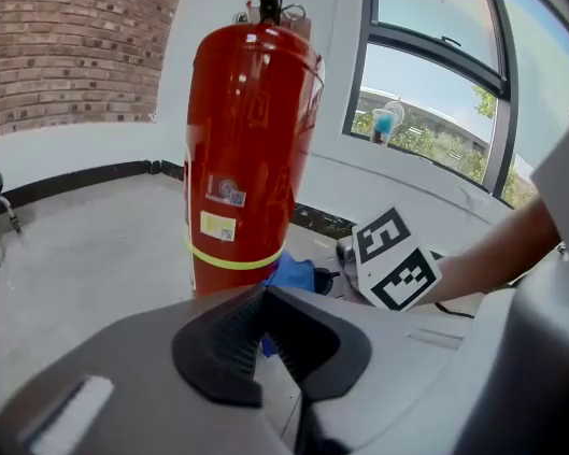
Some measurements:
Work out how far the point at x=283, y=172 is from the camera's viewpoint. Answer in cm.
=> roughly 12.8 centimetres
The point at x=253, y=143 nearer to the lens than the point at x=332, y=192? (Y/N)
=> Y
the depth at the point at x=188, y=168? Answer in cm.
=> roughly 12.1 centimetres
